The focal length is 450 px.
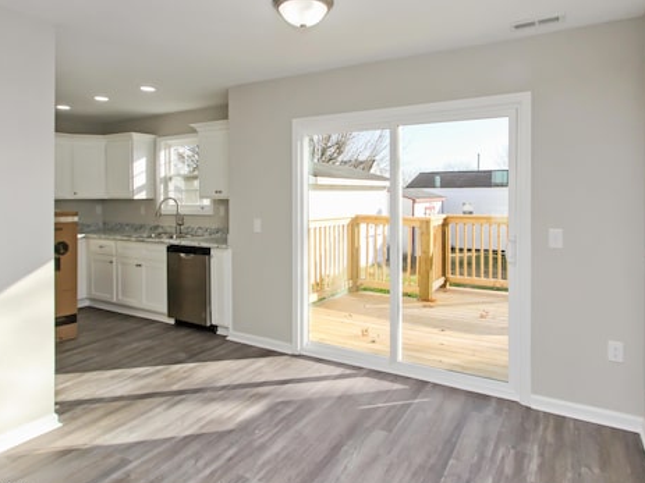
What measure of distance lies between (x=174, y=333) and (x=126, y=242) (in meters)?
1.37

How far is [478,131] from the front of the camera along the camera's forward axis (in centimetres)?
325

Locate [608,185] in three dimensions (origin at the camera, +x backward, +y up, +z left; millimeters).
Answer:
(-2794, 346, -1758)

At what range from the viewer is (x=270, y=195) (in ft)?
13.8

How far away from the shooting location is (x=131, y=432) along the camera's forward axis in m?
2.77

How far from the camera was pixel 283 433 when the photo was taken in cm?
278

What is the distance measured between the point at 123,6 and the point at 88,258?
4.06 meters

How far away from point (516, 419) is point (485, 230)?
127cm

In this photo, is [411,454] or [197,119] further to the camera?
[197,119]

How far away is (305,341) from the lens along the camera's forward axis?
4.14 meters

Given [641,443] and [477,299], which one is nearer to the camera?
[641,443]

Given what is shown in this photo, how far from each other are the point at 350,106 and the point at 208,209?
2557 mm

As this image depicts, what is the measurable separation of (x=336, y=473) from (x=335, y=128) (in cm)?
261

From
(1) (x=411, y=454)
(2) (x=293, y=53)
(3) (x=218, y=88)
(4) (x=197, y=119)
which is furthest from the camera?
(4) (x=197, y=119)

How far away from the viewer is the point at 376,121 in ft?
11.9

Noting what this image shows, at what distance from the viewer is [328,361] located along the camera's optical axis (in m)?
3.96

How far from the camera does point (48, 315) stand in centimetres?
276

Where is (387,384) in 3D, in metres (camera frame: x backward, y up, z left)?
(-3.48, -1.08, -0.49)

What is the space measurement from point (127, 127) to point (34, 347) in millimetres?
4304

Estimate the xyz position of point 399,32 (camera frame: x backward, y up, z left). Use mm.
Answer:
(-2908, 1370, -501)

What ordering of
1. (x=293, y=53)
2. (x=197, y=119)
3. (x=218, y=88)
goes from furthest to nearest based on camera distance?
(x=197, y=119)
(x=218, y=88)
(x=293, y=53)

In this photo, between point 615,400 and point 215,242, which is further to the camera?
point 215,242

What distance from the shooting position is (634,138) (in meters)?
2.70
